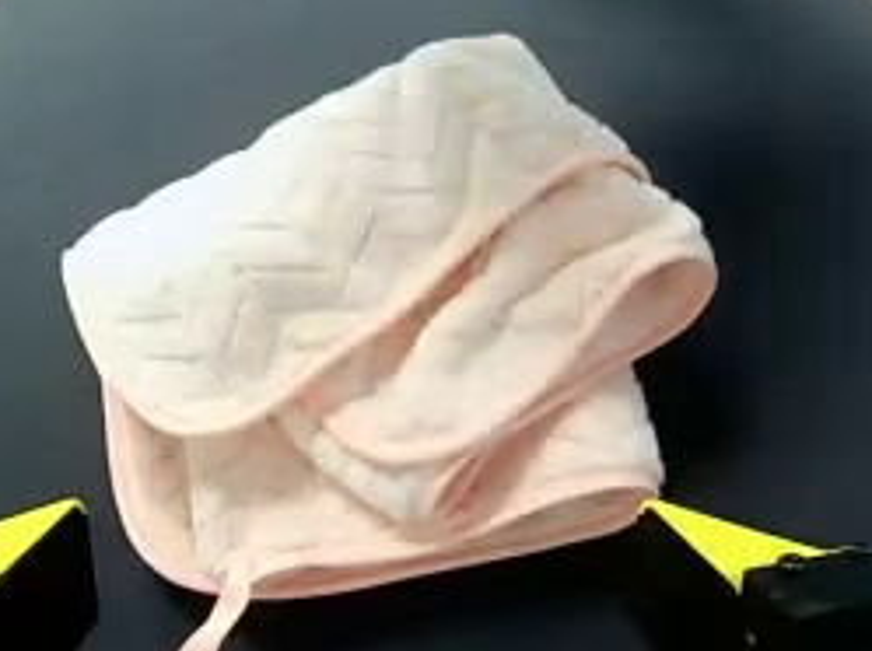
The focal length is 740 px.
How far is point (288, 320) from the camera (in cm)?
24.2
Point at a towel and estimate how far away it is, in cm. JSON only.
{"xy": [365, 337], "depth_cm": 22.8}
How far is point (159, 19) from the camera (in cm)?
51.1
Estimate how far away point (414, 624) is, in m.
0.23
